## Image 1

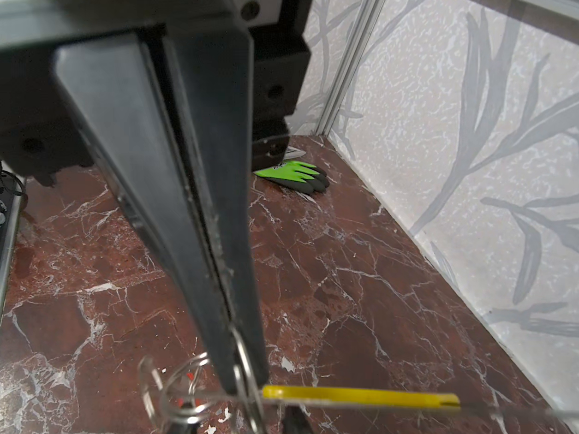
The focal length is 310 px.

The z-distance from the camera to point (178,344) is fifteen inches.
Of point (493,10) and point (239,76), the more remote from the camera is point (493,10).
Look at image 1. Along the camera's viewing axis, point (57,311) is fourteen inches out.
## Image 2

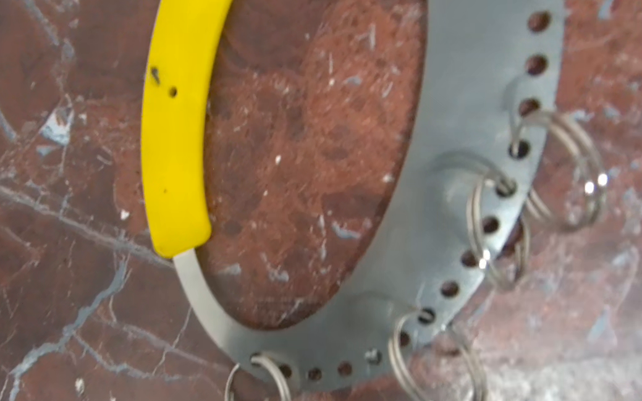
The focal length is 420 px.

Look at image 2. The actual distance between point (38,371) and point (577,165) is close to six inches.
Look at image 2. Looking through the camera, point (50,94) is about five inches away.
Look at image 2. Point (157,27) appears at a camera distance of four inches.
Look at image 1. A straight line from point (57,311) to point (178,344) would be six inches long.
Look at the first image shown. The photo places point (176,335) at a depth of fifteen inches.
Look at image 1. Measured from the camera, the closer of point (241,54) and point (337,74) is point (241,54).
